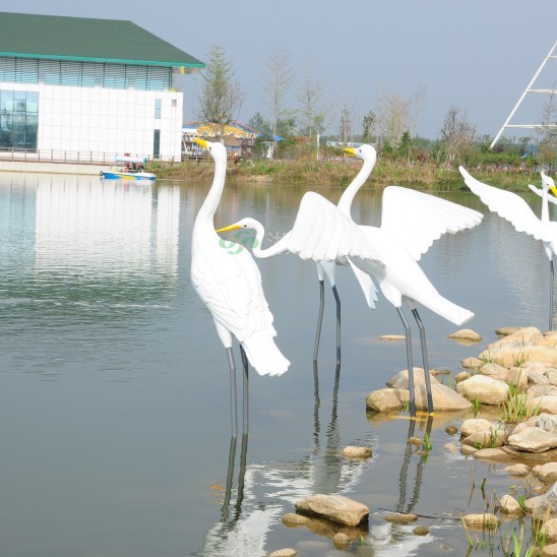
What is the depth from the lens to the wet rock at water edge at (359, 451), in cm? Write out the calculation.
Edge pixels: (341, 452), (373, 452)
Real size across the line of sight ≈ 22.5 cm
Size in pixels = 373 − 341 = 32 px
Focal length ≈ 1030 px
Depth = focal length × real size ÷ size in pixels = 1030 × 22.5 ÷ 32 = 724.2 cm
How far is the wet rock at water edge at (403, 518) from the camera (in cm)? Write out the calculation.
Edge pixels: (384, 517), (418, 517)
Real size across the line of sight ≈ 20.1 cm
Size in pixels = 418 − 384 = 34 px
Depth = focal length × real size ÷ size in pixels = 1030 × 20.1 ÷ 34 = 608.9 cm
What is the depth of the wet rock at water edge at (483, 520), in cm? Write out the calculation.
Edge pixels: (461, 521), (499, 520)
Real size across the line of sight ≈ 22.0 cm
Size in pixels = √((499 − 461)² + (521 − 520)²) = 38 px
Depth = focal length × real size ÷ size in pixels = 1030 × 22.0 ÷ 38 = 596.3 cm
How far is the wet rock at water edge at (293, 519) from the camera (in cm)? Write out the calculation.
Edge pixels: (280, 519), (310, 520)
Real size across the line of sight ≈ 16.9 cm
Size in pixels = √((310 − 280)² + (520 − 519)²) = 30 px
Depth = focal length × real size ÷ size in pixels = 1030 × 16.9 ÷ 30 = 580.2 cm
